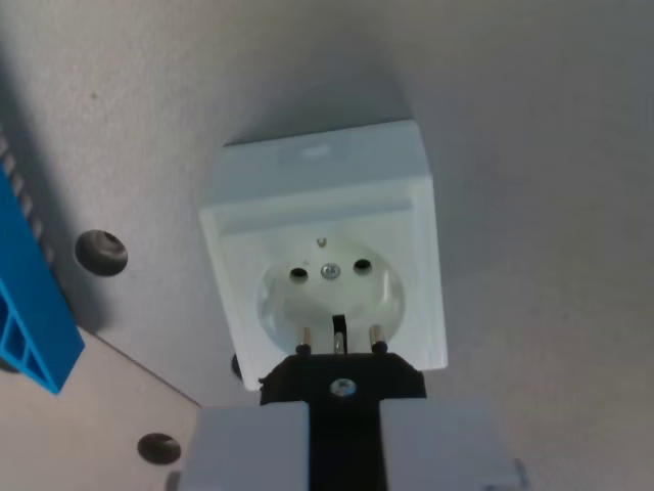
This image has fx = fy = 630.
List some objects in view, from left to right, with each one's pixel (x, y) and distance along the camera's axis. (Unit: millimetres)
blue plastic part: [40, 337], 202 mm
white power socket: [302, 232], 158 mm

